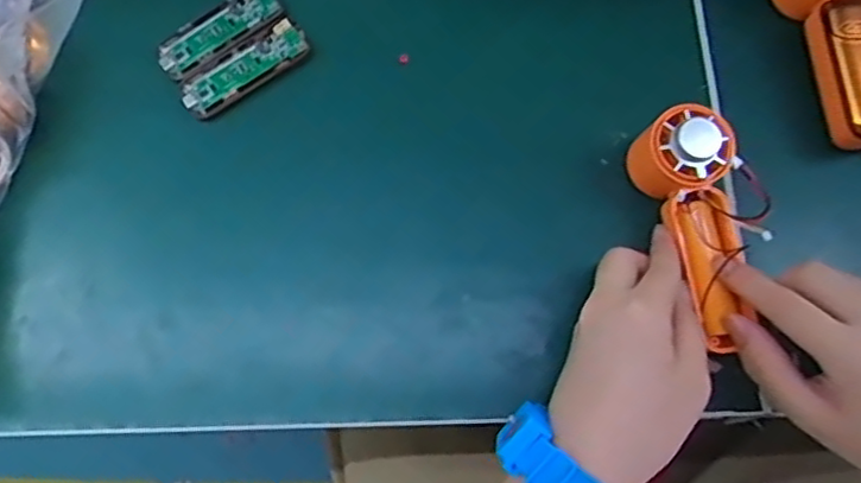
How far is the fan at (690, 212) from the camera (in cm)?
39.7
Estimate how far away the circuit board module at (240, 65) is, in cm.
44.8
